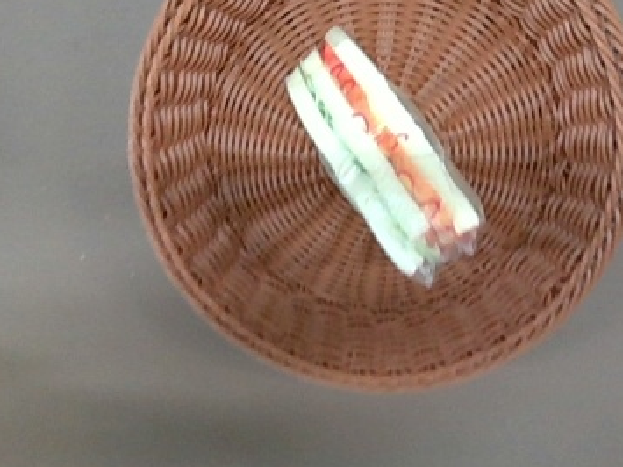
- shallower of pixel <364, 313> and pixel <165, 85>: Pixel <165, 85>
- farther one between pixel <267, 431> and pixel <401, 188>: Pixel <267, 431>
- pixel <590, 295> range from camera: 0.456 m
